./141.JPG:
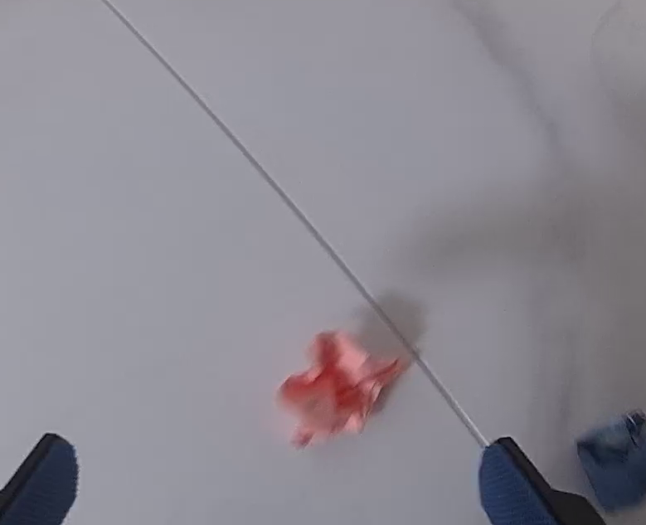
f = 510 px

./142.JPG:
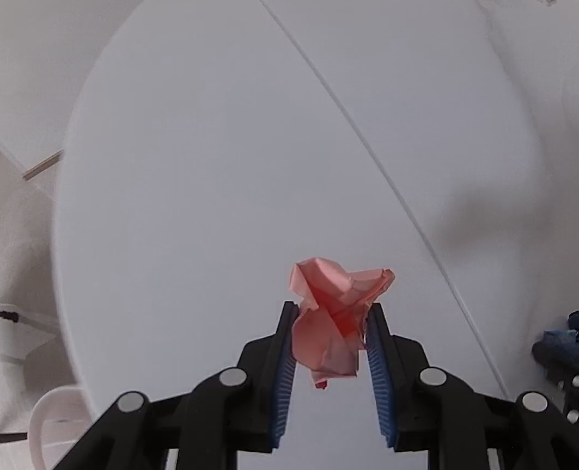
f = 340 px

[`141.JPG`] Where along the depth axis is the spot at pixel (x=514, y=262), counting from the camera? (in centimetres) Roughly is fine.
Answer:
24 centimeters
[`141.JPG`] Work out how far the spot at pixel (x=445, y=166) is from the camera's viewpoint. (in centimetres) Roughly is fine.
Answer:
27 centimeters
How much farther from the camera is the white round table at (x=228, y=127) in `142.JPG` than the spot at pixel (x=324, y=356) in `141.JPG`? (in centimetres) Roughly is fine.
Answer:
4 centimeters
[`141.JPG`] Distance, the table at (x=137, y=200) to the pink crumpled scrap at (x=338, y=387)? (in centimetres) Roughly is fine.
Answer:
13 centimeters
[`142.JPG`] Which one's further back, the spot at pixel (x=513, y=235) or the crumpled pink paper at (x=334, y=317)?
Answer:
the spot at pixel (x=513, y=235)
